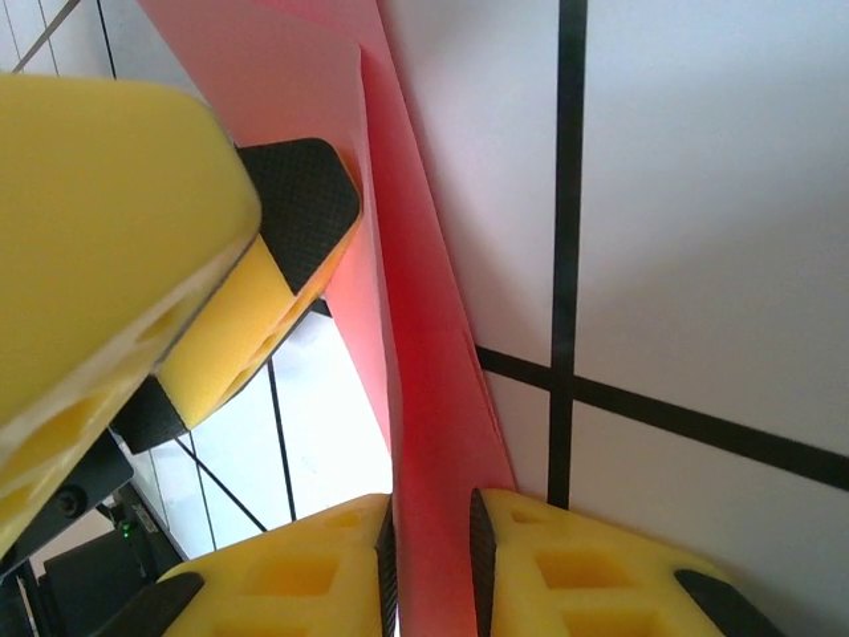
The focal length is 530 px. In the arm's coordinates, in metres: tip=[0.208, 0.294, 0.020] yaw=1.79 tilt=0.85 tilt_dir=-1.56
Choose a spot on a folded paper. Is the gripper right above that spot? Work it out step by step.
Folded paper: pixel (425, 398)
Spot straight below the gripper: (447, 510)
Error right in the picture ≈ -0.007 m
Error up in the picture ≈ 0.019 m
Picture right, in the arm's axes = (cos(yaw), sin(yaw)) = (cos(1.79), sin(1.79)) = (-0.217, 0.976)
Picture up, in the arm's axes = (-sin(yaw), cos(yaw)) = (-0.976, -0.217)
Move = error right × picture right + error up × picture up = -0.007 × (-0.217, 0.976) + 0.019 × (-0.976, -0.217) = (-0.017, -0.011) m
Target = tip + move = (0.208, 0.294) + (-0.017, -0.011) = (0.191, 0.283) m
Length of the move = √((-0.017)² + (-0.011)²) = 0.02025 m
Lined up (within 0.02 m)? 0.02025 ≥ 0.02, so no
